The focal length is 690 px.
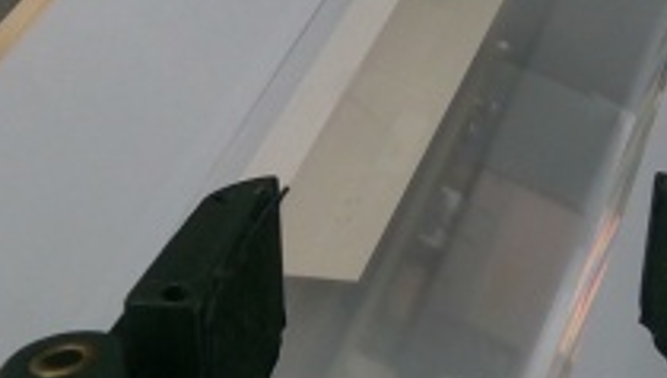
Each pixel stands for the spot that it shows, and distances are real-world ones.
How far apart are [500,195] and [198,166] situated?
0.505 feet

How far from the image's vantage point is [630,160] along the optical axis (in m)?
0.262

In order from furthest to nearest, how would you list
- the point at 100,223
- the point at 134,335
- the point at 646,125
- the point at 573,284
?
the point at 100,223
the point at 646,125
the point at 573,284
the point at 134,335

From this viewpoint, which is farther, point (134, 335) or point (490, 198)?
point (490, 198)

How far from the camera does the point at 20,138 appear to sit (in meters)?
0.419

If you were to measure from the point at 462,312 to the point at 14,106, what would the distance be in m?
0.320

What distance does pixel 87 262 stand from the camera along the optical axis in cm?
34.3

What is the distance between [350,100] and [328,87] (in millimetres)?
17

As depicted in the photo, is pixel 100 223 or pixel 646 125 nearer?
pixel 646 125

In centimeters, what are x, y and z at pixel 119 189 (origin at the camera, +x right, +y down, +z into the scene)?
(-10.8, 0.0, 36.3)

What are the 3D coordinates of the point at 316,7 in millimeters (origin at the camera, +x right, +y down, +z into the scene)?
(-9, -101, 386)

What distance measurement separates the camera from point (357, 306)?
0.898 ft

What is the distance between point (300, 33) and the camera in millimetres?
378

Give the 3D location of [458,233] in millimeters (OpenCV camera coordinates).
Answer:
(51, 18, 274)

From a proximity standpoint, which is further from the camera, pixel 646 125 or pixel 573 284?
pixel 646 125

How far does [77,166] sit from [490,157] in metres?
0.226

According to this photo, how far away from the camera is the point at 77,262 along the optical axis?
0.345 m

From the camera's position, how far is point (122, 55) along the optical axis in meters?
0.428

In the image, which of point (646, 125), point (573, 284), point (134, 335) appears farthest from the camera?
point (646, 125)

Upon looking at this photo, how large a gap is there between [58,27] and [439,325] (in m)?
0.349

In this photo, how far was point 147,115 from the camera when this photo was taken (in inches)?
15.24

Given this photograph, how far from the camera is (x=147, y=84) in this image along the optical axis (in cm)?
40.4

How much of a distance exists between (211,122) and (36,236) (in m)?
0.106
